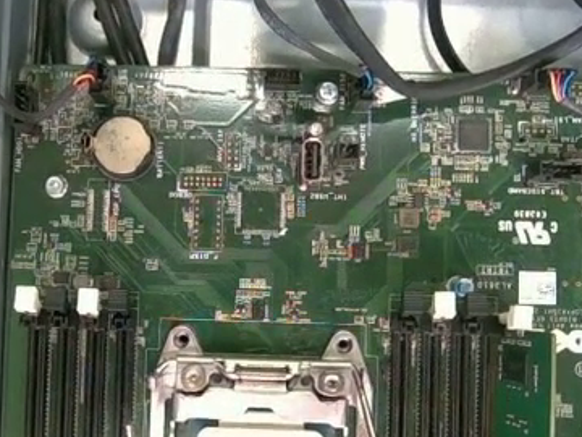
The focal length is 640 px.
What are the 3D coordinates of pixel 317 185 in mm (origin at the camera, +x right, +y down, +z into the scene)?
(9, -11, 228)

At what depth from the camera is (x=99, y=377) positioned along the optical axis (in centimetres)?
21.1

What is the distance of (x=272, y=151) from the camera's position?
22.8cm

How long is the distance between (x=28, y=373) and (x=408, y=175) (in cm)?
14.8

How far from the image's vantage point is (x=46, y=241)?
218 mm

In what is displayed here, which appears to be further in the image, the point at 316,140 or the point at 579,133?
the point at 579,133

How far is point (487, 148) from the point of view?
233mm

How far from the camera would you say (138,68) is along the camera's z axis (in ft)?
0.750

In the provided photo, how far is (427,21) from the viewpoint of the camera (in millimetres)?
251

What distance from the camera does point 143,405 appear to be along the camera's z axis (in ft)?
0.697

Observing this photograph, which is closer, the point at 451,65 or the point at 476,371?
the point at 476,371

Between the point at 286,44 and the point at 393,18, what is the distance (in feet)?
0.136

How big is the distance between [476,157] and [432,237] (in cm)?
3.2

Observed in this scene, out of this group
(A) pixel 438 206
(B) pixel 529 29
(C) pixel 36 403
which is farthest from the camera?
(B) pixel 529 29

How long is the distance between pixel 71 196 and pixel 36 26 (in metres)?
0.070

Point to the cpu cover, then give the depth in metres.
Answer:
(251, 379), 0.212 metres

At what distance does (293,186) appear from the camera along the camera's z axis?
227 mm

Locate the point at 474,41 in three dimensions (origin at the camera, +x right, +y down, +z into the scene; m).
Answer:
(0.068, -0.066, 0.253)
